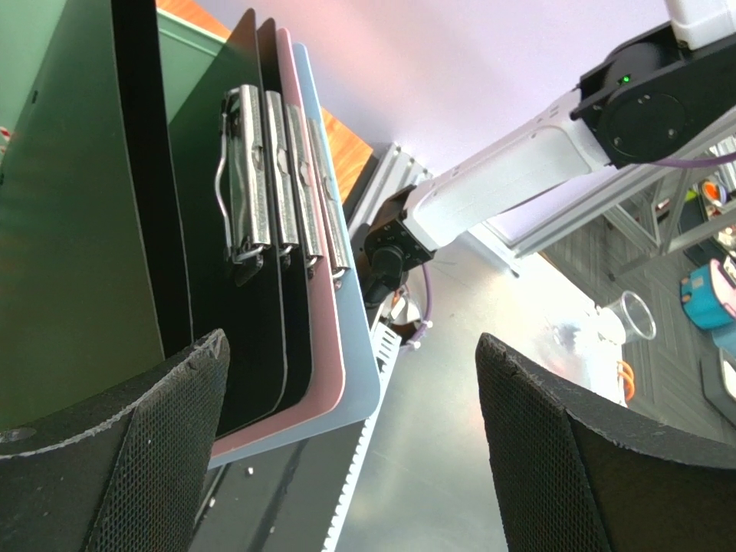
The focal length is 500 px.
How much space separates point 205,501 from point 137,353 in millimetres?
331

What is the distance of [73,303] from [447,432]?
0.515 metres

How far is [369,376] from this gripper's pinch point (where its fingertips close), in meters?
0.064

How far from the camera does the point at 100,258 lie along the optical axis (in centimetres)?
18.6

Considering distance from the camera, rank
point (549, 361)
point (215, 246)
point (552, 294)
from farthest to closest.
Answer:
point (552, 294), point (549, 361), point (215, 246)

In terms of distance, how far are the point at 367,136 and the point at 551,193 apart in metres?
0.320

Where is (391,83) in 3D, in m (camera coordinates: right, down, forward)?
(0.036, -0.298, 0.772)

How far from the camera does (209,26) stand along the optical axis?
0.717 m

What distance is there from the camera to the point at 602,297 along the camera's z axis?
278.5 cm

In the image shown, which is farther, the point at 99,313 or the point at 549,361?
the point at 549,361

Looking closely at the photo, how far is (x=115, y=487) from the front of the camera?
0.252 ft

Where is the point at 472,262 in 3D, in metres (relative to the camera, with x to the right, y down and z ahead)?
(0.173, -0.022, 0.833)

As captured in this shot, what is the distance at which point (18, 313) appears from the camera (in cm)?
26.9

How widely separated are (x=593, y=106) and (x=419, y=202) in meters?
0.180

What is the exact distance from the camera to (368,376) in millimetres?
208

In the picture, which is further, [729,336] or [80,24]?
[729,336]

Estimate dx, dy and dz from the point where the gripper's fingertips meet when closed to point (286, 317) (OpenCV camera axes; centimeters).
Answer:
(-2.7, -0.4, 4.7)

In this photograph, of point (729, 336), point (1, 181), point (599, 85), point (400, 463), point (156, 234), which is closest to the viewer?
point (156, 234)

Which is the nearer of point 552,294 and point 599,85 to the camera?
point 599,85

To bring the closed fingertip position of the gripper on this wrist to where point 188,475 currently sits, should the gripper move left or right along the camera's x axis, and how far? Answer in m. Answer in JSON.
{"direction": "left", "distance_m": 0.036}

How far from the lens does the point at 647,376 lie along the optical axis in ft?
8.772

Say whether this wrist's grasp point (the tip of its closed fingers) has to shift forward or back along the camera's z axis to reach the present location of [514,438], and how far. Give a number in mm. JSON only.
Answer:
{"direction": "back", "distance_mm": 36}

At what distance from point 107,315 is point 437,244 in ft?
1.271

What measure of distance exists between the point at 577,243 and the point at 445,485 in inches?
103.19

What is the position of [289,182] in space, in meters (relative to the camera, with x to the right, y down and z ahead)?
(-0.035, -0.042, 0.223)

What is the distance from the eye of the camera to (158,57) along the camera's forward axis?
0.201m

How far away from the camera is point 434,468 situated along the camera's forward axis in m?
0.592
